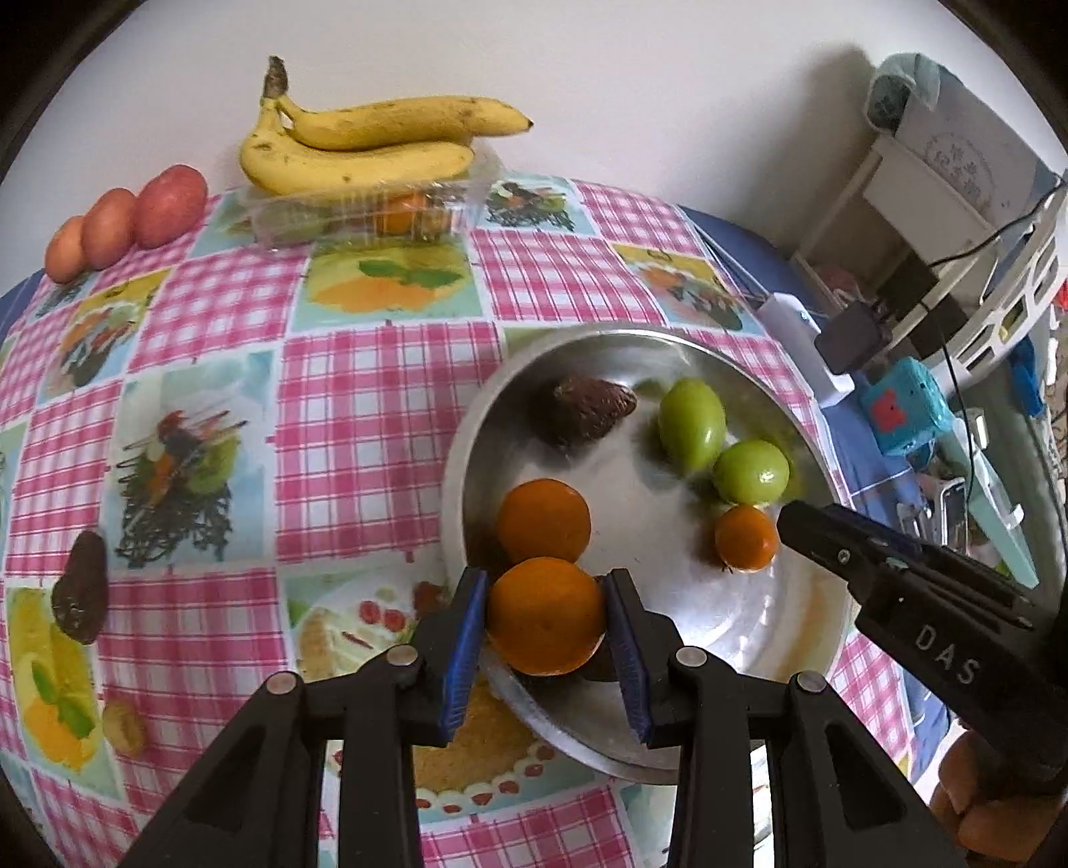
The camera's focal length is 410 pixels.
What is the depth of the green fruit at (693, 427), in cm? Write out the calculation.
True size ≈ 4.5 cm
Opposite edges: (670, 388), (713, 460)
Size in pixels = √((713 - 670)² + (460 - 388)²) = 84 px
Depth = focal length × true size / size in pixels = 410 × 4.5 / 84 = 22.0 cm
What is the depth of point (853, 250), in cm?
46.0
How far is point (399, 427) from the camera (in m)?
0.194
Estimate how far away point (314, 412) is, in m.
0.183
